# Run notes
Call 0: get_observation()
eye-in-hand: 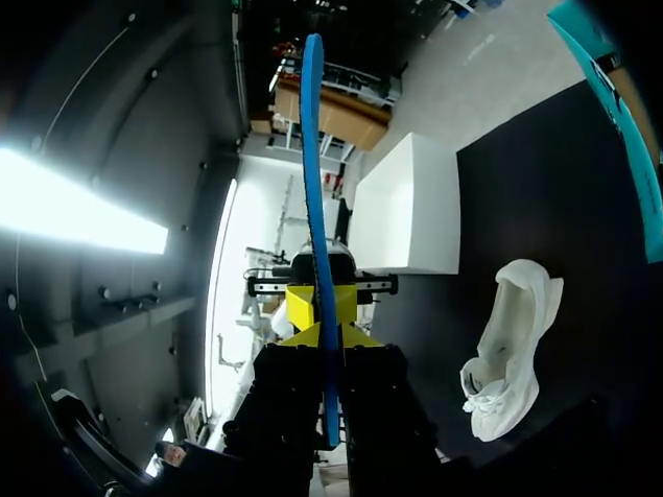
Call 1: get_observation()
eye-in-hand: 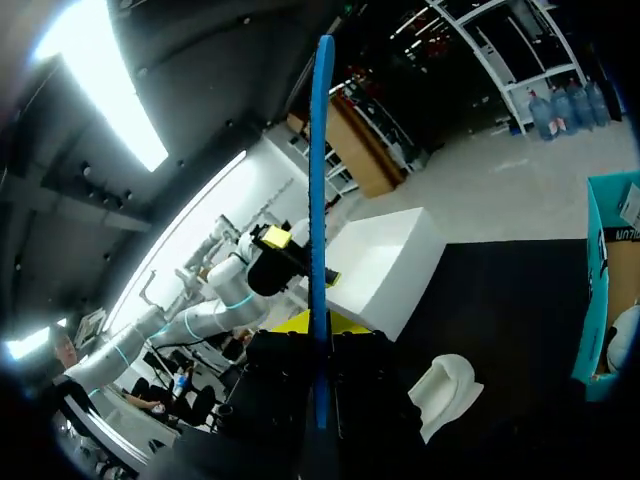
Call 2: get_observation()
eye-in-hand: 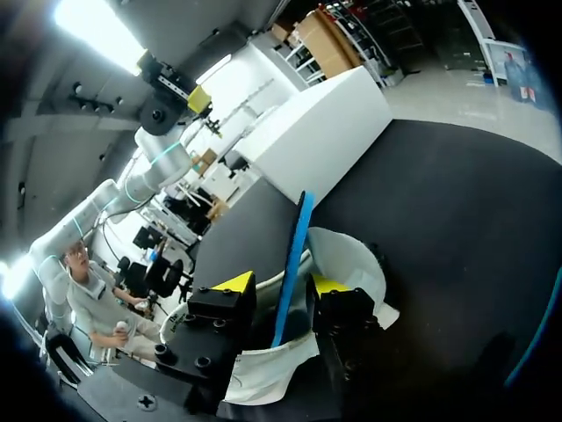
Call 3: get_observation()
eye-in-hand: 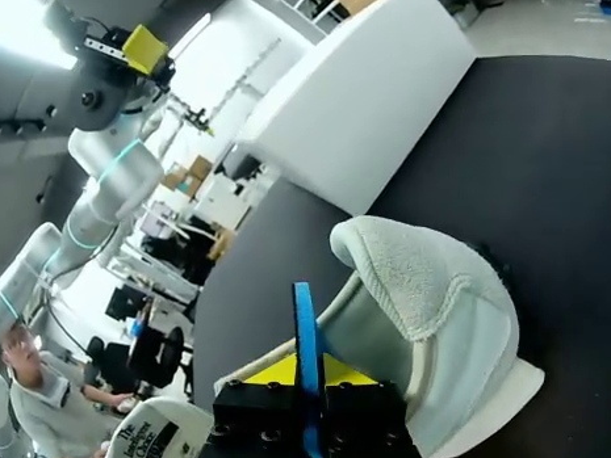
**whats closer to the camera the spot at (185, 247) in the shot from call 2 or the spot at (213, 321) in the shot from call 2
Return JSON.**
{"value": "spot at (213, 321) in the shot from call 2"}

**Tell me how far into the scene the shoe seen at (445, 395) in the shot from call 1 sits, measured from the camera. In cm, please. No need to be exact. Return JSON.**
{"value_cm": 20}

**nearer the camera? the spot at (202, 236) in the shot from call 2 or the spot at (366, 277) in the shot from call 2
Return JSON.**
{"value": "spot at (366, 277) in the shot from call 2"}

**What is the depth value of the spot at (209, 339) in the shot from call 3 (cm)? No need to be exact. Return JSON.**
{"value_cm": 47}

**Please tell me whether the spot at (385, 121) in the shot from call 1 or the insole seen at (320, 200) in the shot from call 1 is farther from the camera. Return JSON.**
{"value": "spot at (385, 121) in the shot from call 1"}

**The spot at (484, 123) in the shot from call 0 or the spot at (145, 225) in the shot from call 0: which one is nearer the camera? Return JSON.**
{"value": "spot at (484, 123) in the shot from call 0"}

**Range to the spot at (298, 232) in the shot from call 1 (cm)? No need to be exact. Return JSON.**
{"value_cm": 173}

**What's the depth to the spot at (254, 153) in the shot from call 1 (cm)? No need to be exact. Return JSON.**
{"value_cm": 473}

